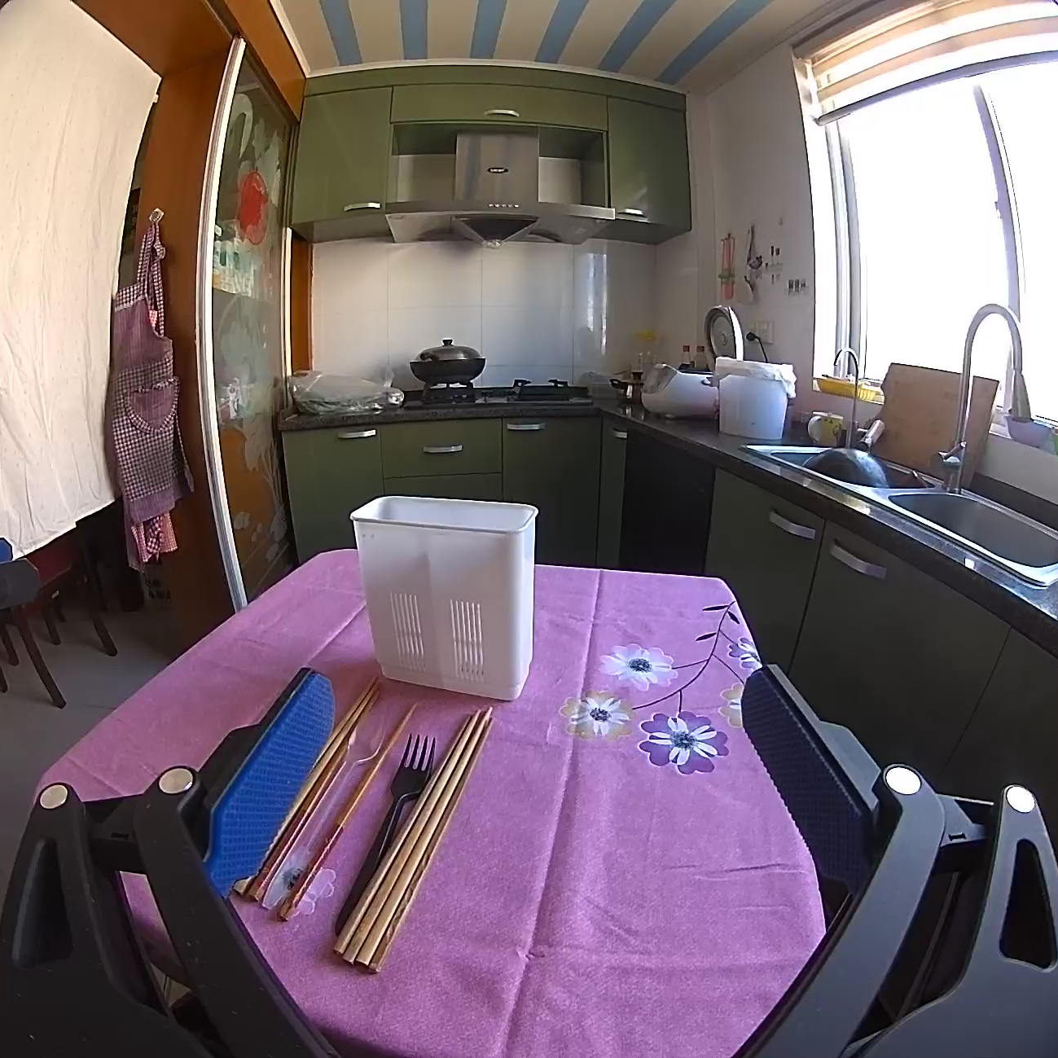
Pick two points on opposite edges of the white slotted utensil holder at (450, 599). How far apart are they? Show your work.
Physical size ≈ 16.4 cm
Edge pixels: (438, 688), (444, 500)
Apparent size = sqrt((444 - 438)^2 + (688 - 500)^2) = 188 px
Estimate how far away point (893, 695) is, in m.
0.578
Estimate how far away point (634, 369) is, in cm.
238.9
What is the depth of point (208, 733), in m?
0.341
